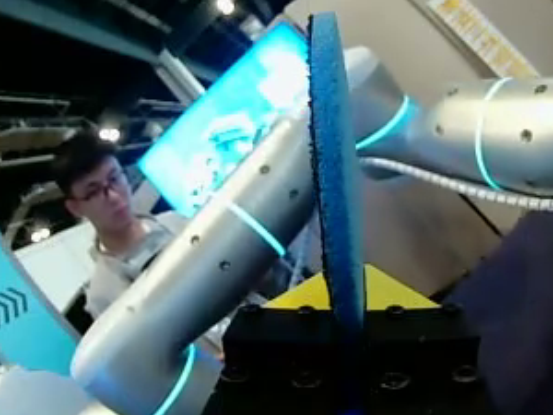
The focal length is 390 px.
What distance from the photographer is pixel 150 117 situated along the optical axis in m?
7.759

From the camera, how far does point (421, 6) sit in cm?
190.3

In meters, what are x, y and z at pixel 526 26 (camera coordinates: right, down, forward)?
(1.517, -1.067, 1.825)

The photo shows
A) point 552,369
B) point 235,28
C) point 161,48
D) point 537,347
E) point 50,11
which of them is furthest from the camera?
point 235,28

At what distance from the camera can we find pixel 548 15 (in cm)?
178.7

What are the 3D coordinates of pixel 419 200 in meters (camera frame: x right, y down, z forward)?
(0.745, -0.025, 1.950)

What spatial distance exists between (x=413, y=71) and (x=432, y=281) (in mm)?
1189

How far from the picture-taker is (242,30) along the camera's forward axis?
8.021 metres

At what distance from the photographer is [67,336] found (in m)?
2.264

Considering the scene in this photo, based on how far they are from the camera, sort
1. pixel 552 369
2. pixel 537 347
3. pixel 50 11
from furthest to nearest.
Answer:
pixel 50 11, pixel 537 347, pixel 552 369

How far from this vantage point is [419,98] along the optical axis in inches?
74.60

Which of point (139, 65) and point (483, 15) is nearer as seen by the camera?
point (483, 15)

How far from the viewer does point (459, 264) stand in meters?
2.011

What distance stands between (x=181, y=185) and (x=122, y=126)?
21.333 ft

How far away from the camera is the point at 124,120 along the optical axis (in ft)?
24.603

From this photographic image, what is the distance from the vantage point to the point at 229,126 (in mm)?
1848

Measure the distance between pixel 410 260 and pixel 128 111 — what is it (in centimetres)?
698.1

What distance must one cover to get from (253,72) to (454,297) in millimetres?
1377

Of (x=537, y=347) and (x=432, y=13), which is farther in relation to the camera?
(x=432, y=13)

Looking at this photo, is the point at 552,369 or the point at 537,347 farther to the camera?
the point at 537,347

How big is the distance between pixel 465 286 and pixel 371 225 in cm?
114.5

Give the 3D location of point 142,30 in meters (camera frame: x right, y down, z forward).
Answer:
(-2.746, -3.246, 6.708)

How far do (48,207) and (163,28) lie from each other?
447.6 cm
